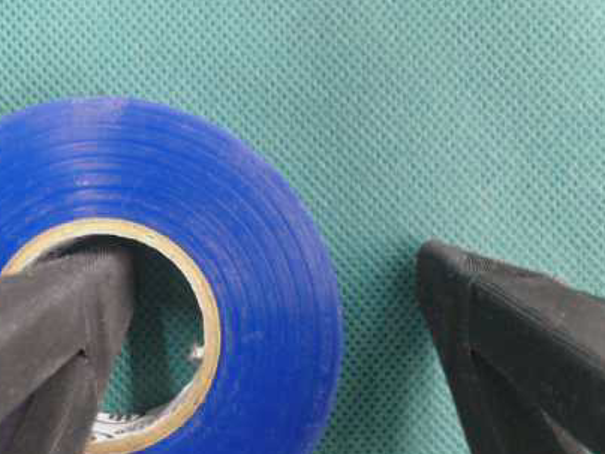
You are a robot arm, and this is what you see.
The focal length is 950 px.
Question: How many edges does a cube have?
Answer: 12 edges

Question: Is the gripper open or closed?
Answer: It's open.

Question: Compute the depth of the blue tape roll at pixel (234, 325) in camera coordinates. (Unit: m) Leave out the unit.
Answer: 0.148

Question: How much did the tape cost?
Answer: Can't tell from the photo.

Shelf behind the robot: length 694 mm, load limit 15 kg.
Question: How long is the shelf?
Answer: 694 mm

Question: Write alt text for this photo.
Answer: A roll of blue tape lies on a green textured surface between two dark gripper fingers.

